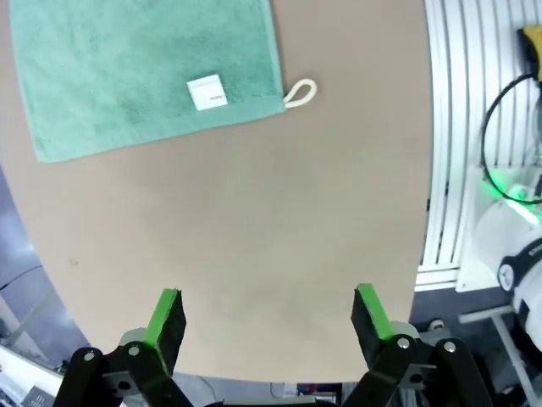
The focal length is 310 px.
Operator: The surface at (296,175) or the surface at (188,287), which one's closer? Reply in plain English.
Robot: The closer one is the surface at (296,175).
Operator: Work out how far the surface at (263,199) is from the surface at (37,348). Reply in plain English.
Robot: About 146.9 inches, straight-line.
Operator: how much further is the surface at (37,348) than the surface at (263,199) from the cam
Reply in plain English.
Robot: The gap is 85.2 inches.
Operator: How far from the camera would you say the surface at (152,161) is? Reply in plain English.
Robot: That's 12.4 inches.
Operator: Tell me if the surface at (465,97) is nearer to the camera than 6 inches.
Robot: No.
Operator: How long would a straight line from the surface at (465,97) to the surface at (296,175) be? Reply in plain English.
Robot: Close to 11.1 inches.
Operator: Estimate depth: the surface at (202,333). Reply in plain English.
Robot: 17.0 inches, roughly.
